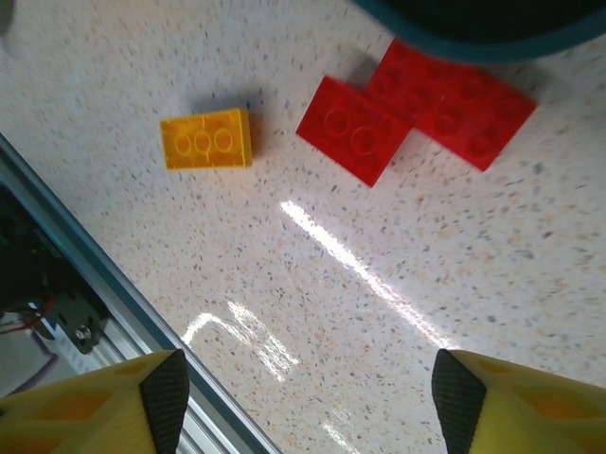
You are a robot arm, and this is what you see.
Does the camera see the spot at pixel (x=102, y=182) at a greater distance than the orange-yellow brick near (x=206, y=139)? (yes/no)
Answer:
Yes
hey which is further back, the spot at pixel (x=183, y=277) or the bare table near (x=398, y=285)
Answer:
The spot at pixel (x=183, y=277)
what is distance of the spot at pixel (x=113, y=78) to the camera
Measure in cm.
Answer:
27.3 cm
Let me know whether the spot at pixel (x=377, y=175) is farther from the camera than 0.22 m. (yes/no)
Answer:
No
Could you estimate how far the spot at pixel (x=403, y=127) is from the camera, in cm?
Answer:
15.9 cm
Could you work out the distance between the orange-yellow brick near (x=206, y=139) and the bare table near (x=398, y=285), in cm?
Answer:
13.7 cm
